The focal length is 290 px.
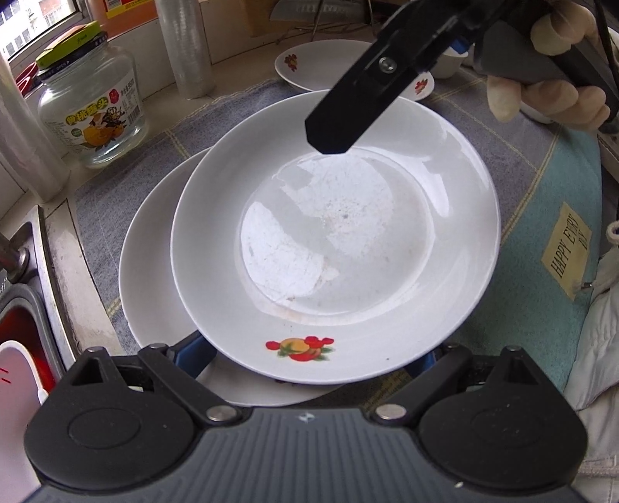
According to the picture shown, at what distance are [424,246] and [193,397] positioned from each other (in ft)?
0.43

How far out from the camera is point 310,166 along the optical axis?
175 millimetres

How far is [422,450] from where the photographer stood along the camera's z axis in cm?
4.7

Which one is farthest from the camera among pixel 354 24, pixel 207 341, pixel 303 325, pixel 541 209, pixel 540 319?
pixel 354 24

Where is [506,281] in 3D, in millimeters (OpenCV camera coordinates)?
(154, 16, 182)

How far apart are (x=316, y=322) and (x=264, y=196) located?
84 millimetres

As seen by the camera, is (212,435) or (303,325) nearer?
(212,435)

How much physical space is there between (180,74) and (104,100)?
0.369 feet

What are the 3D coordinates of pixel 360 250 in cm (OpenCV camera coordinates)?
(3.0, -0.5, 15.6)

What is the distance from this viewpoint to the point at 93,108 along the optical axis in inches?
7.09

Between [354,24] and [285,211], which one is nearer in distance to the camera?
[285,211]

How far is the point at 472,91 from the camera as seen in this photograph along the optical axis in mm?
317

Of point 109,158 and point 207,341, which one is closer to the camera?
point 207,341

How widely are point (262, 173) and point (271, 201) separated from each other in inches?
0.87

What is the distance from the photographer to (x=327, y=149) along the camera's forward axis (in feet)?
0.32

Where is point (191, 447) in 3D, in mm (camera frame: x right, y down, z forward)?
(-25, 40, 48)

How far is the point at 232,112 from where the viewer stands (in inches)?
10.41

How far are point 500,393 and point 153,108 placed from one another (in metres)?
0.40

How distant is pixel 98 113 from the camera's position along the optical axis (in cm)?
18.9

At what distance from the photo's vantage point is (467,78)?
1.110 feet

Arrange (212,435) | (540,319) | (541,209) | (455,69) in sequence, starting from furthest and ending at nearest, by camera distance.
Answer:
(455,69) > (541,209) > (540,319) > (212,435)

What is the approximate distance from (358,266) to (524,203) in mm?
206

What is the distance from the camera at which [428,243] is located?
5.78 inches
